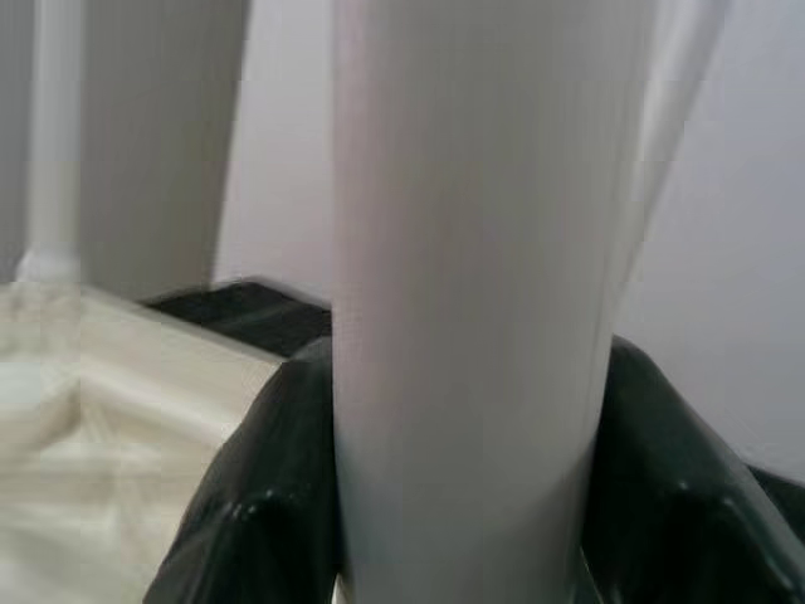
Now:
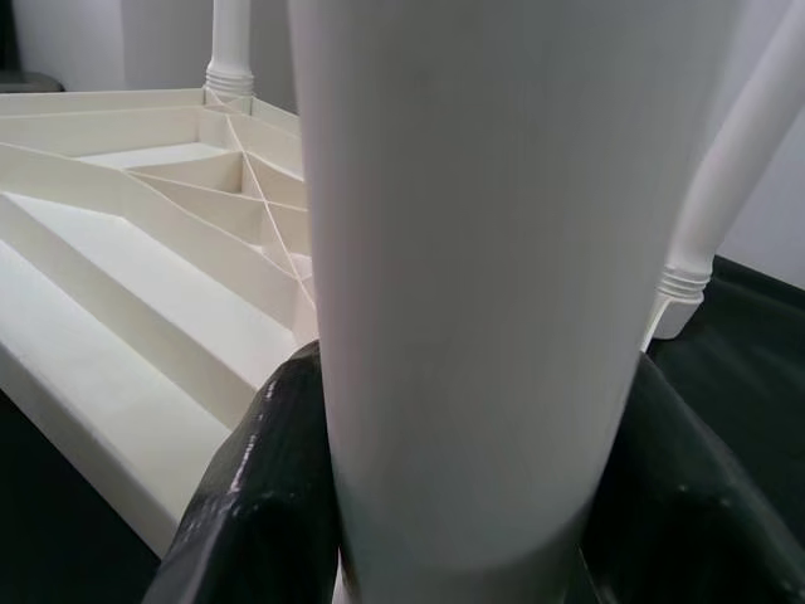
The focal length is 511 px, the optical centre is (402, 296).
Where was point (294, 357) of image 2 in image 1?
on the gripper
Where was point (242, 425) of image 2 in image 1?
on the gripper
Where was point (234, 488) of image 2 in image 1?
on the gripper
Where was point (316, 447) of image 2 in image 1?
on the gripper
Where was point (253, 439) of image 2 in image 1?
on the gripper
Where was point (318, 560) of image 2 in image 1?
on the gripper
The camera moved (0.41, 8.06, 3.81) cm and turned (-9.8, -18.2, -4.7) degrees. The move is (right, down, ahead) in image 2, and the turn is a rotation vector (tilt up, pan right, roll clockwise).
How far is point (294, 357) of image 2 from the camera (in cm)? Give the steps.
In image 1: it moves with the camera, so can't triangulate
Estimated depth ~ 7.4 cm
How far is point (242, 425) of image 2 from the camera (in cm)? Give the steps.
In image 1: it moves with the camera, so can't triangulate
Estimated depth ~ 6.5 cm
